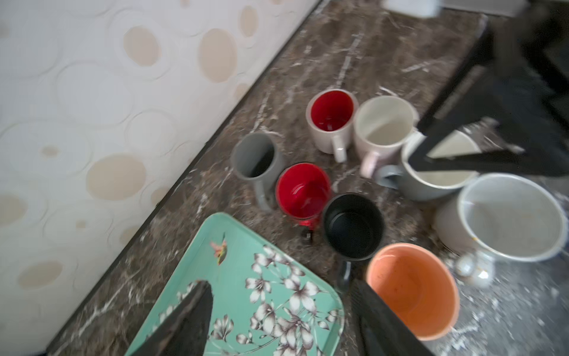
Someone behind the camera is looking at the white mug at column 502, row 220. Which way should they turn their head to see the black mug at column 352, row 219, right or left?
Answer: left
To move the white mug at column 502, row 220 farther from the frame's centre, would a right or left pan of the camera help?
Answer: left
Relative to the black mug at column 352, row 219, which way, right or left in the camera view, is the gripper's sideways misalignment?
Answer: left
